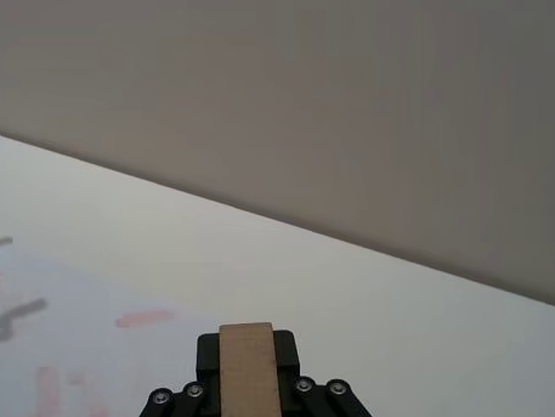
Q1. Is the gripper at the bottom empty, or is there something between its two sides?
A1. There is a flat tan piece between its two sides.

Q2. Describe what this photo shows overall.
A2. A black gripper with visible screws reaches in from the bottom edge, with a flat tan piece between its two sides. Beyond it is a pale white surface with faint pink and grey marks at the lower left. A plain grey-brown area fills the upper part of the view, meeting the white surface along a slanted line.

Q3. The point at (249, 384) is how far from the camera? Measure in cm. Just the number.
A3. 14.1

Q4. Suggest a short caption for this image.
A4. Robot gripper over a pale surface

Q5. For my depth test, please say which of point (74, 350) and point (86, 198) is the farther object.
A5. point (86, 198)

